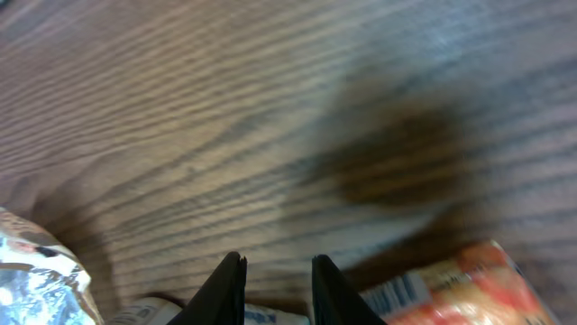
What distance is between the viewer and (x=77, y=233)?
18.5 centimetres

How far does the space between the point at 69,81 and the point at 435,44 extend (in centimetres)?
18.6

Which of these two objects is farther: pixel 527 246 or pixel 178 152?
pixel 178 152

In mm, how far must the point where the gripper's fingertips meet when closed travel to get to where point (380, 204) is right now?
45

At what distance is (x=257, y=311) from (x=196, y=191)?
0.209 feet

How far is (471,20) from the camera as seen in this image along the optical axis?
0.094 m

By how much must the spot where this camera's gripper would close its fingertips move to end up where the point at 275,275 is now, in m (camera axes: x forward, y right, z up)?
(0.042, -0.005, -0.019)

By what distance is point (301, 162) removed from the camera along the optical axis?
0.123m

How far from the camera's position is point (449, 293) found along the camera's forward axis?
0.334 ft

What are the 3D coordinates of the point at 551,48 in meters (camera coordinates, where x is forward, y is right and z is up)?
(0.088, 0.080, 0.034)

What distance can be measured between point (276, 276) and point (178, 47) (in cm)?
11.6

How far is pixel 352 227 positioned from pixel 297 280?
37mm

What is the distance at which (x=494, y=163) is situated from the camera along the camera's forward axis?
0.322 ft

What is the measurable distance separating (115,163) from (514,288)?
188 mm

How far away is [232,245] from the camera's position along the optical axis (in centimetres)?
14.3

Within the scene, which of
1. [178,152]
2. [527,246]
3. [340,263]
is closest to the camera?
[527,246]

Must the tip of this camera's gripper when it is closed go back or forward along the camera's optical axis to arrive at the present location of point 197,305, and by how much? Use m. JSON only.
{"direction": "back", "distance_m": 0.033}

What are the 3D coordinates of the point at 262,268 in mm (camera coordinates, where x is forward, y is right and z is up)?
(139, -11, -51)

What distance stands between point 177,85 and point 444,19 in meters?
0.113

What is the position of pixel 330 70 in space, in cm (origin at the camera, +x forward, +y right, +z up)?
(11.2, 1.7, 3.5)

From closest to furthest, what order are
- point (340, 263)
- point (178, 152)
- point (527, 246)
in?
point (527, 246)
point (340, 263)
point (178, 152)

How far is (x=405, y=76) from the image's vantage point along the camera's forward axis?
0.339 ft

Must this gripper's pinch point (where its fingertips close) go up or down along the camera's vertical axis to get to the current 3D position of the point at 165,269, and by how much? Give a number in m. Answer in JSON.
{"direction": "down", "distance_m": 0.025}

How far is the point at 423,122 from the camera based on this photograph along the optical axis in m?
0.104

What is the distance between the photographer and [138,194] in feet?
0.525

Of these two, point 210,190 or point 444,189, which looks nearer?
point 444,189
